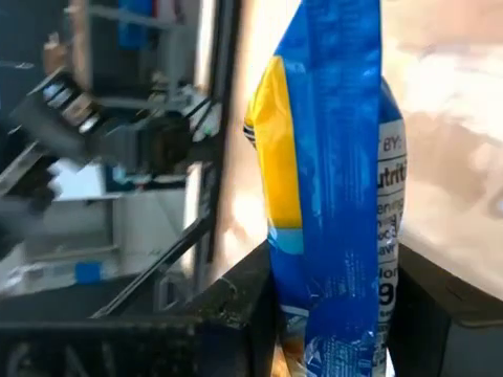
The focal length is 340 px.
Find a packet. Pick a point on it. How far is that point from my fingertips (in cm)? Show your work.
Where the fingertips would meet: at (320, 247), depth ≈ 10.9 cm
Packet: at (322, 113), depth ≈ 6.4 cm
Ahead = object depth - fingertip depth = 6.4 - 10.9 = -4.5 cm
Right of the fingertips ≈ -0.4 cm
Down from the fingertips ≈ -3.3 cm
Total distance = sqrt(ahead^2 + right^2 + down^2) = sqrt((-4.5)^2 + (-0.4)^2 + (-3.3)^2) = 5.6 cm
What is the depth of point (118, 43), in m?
3.104
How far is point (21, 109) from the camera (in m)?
0.250
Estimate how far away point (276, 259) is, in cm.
7.4
